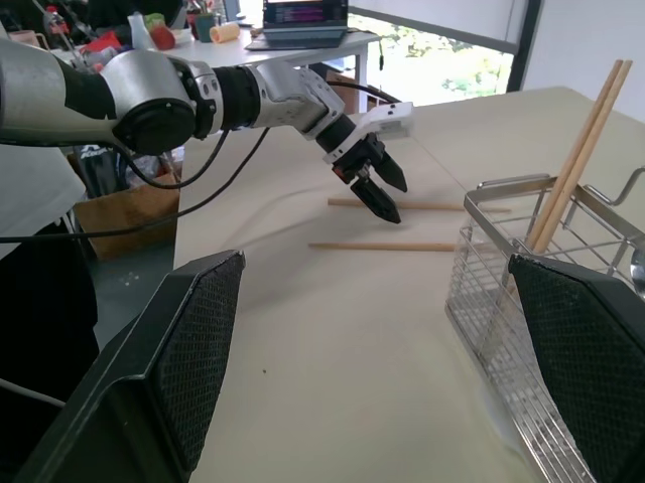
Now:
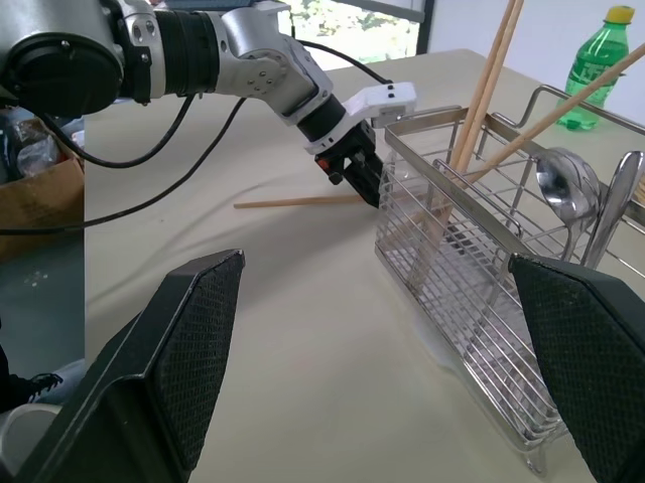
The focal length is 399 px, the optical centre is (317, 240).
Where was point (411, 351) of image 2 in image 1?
[474, 426]
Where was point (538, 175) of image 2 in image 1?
[633, 268]
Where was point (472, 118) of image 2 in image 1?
[560, 188]
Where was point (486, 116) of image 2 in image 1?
[576, 187]
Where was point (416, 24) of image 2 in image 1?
[510, 55]
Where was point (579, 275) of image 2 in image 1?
on the gripper
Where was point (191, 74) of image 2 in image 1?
moved
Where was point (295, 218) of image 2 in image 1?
[367, 265]
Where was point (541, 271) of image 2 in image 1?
on the gripper
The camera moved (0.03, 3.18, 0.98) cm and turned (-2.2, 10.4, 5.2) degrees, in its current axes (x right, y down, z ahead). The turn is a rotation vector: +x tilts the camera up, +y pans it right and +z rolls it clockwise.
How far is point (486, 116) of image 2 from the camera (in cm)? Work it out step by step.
Same point in image 1: (576, 187)
Lens distortion: small
Without the rotation = (576, 187) rotated by (2.2, -10.4, -5.2) degrees = (479, 159)
Shift in y = 159 - 116 = 43 px
Pixels from centre = 159 - 240 = -81 px
Depth = (focal length * move down - pixels from centre * move ahead) / shift = (399 * 3.18 - (-81) * 0.98) / 43 = (1268.82 - (-79.38)) / 43 = 1348.2 / 43 = 31.4 cm
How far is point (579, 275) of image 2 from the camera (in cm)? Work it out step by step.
Same point in image 1: it moves with the camera, so can't triangulate
Depth by eye ≈ 7.6 cm
